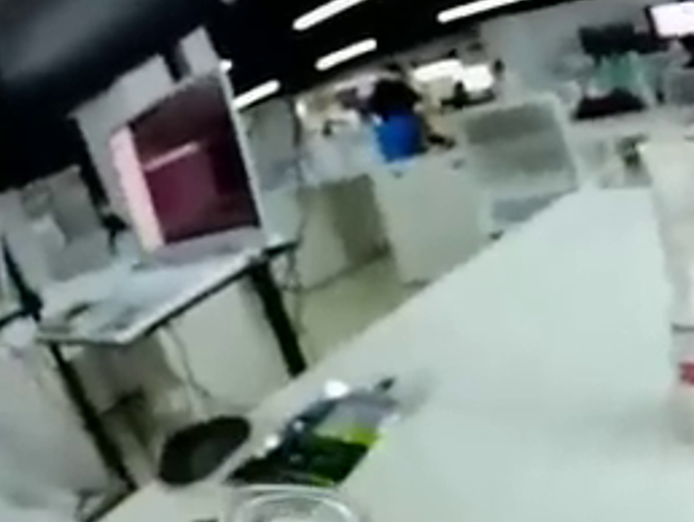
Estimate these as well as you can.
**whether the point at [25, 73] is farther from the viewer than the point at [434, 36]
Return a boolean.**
False

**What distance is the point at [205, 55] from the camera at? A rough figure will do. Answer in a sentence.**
The estimated depth of the point at [205, 55] from the camera is 4.1 m.

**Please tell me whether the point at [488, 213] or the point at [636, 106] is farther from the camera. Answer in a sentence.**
For the point at [488, 213] versus the point at [636, 106], the deeper object is the point at [636, 106].

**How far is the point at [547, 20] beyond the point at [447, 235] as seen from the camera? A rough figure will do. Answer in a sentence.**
The extra depth of the point at [547, 20] over the point at [447, 235] is 1.3 m.

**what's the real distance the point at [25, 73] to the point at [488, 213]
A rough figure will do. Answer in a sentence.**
The Euclidean distance from the point at [25, 73] to the point at [488, 213] measures 1.7 m.

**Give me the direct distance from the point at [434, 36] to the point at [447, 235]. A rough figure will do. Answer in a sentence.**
A string stretched from the point at [434, 36] to the point at [447, 235] would measure 2.5 m.

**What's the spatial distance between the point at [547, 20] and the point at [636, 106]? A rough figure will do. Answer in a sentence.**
The distance separating the point at [547, 20] and the point at [636, 106] is roughly 1.7 m.

